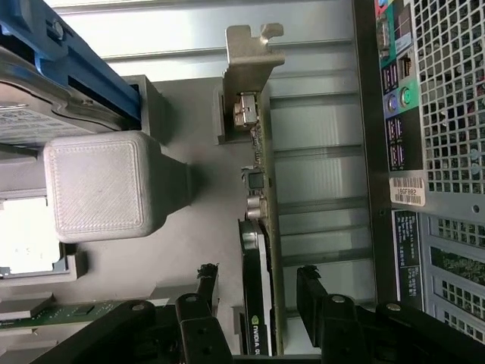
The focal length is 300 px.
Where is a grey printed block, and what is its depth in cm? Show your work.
Location: (99, 186)
Opposite edges: (114, 132), (124, 238)
Span in pixels = sqrt((124 - 114)**2 + (238 - 132)**2) = 106 px
Real span ~ 2.8 cm
Distance from the camera = focal length * real span / span in pixels = 300 * 2.8 / 106 = 7.9 cm
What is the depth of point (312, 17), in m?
0.222
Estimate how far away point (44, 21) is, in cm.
8.4
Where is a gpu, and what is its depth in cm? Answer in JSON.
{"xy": [261, 220], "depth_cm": 15.1}
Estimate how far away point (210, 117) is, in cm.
22.0
